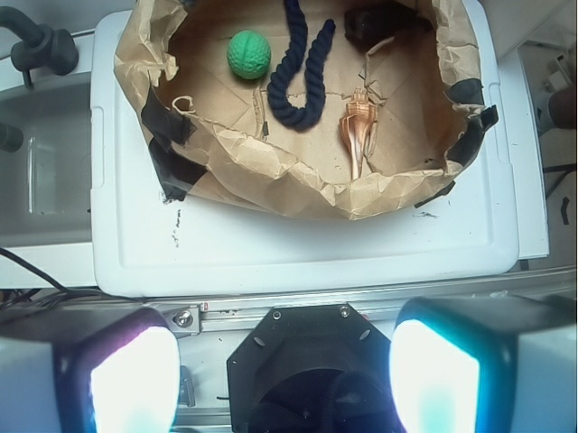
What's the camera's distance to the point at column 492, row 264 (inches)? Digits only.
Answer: 11
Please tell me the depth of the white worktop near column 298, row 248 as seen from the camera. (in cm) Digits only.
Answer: 29
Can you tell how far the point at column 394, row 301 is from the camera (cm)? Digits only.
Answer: 29
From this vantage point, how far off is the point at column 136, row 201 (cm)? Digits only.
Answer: 29
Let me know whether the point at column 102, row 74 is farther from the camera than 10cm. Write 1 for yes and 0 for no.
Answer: 1
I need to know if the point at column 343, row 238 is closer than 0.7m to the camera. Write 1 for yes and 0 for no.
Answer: 1
